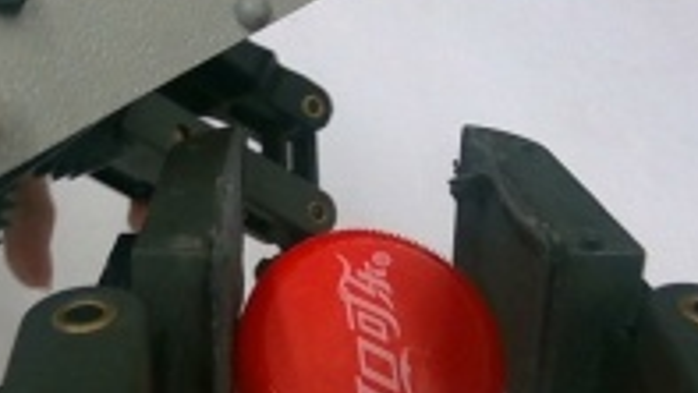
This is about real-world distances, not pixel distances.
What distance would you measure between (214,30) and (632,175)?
326mm

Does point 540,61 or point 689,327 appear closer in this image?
point 689,327

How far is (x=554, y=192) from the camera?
10.4 centimetres

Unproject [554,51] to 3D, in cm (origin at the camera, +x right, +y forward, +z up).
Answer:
(10.4, 39.7, 7.4)

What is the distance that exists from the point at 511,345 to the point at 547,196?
0.065ft

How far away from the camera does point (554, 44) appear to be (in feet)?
1.31

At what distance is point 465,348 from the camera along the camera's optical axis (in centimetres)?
9.7

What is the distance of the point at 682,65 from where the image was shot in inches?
16.02

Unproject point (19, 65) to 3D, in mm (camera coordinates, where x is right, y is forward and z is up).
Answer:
(-26, 58, 10)

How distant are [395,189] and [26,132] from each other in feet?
0.93

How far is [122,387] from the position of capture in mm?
72

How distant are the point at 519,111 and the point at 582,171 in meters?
0.04

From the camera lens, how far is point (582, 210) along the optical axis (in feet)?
0.33

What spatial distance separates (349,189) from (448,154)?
5.1 centimetres

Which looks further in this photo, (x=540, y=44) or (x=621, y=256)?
(x=540, y=44)

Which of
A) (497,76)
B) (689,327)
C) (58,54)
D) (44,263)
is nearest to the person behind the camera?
(58,54)

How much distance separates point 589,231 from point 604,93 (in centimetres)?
31.3

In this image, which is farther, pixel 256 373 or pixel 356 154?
pixel 356 154

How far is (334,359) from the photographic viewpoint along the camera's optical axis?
94 millimetres

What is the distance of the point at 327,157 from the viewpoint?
34.0cm

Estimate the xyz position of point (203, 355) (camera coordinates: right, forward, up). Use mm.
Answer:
(-17, 88, -18)

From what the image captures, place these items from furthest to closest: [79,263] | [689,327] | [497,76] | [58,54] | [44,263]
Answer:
[497,76], [79,263], [44,263], [689,327], [58,54]

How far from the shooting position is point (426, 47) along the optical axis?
384mm
